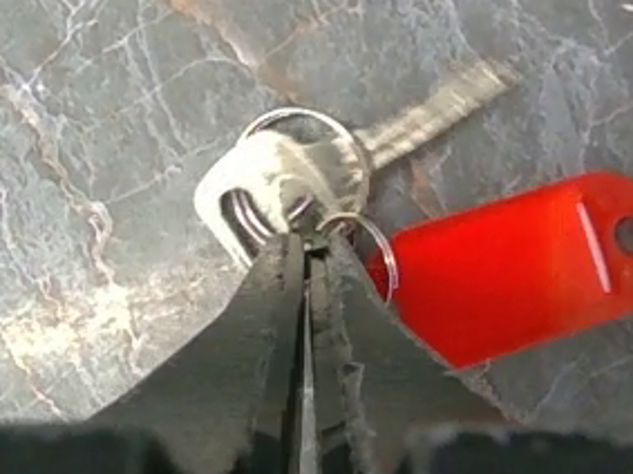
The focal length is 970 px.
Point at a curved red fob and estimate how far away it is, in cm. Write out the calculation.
Location: (535, 264)
Edges: (509, 196), (552, 335)
Apparent size = √((552 − 509)² + (335 − 196)²) = 145 px
Physical size ≈ 2.2 cm
Distance from the camera = focal length × physical size / apparent size = 970 × 2.2 / 145 = 14.7 cm
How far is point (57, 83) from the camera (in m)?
0.159
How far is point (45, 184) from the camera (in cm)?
16.1
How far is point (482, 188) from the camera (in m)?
0.153
